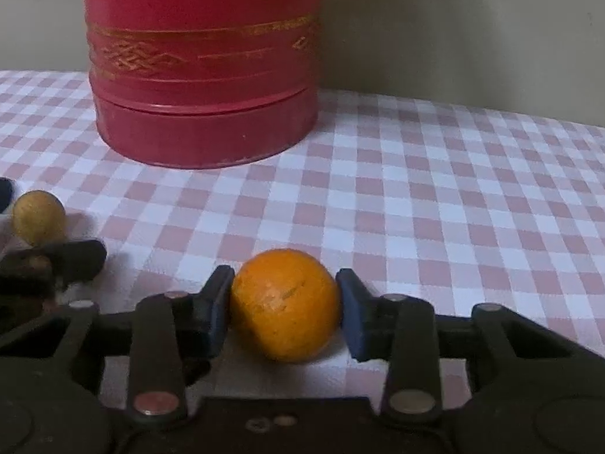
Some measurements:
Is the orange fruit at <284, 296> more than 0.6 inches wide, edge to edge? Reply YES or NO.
YES
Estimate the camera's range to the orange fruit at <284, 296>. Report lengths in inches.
~4.6 inches
